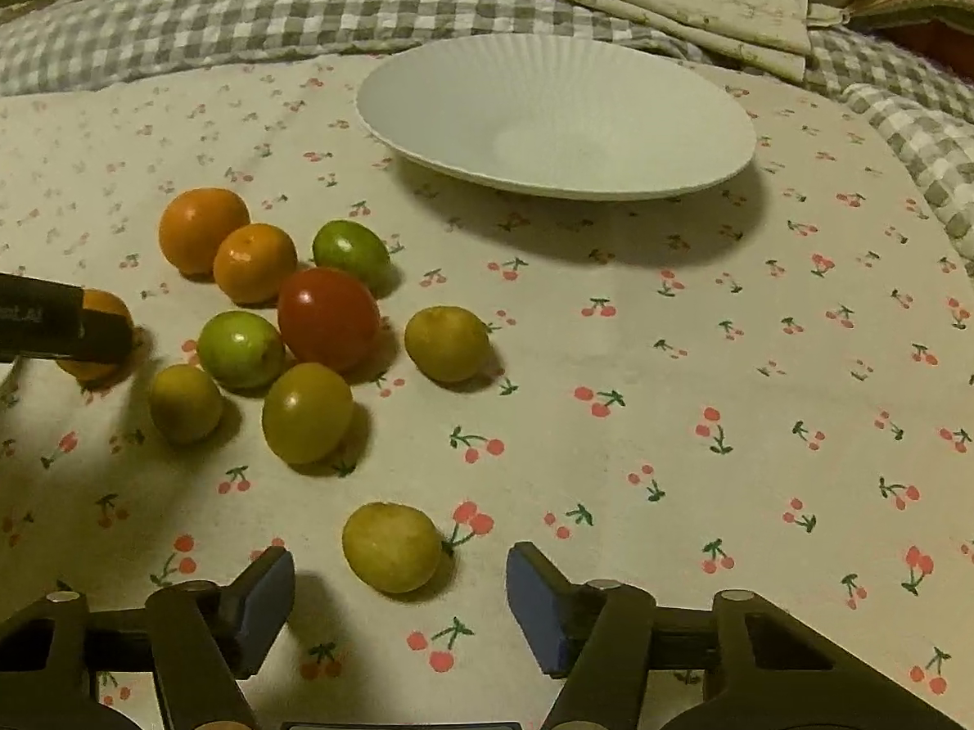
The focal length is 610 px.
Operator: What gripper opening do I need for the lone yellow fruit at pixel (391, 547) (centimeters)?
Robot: 2.5 centimeters
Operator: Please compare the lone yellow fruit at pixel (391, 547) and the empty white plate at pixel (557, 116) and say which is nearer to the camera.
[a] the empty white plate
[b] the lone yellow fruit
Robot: [b] the lone yellow fruit
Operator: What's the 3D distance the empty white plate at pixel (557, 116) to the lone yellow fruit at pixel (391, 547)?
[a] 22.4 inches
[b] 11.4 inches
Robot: [b] 11.4 inches
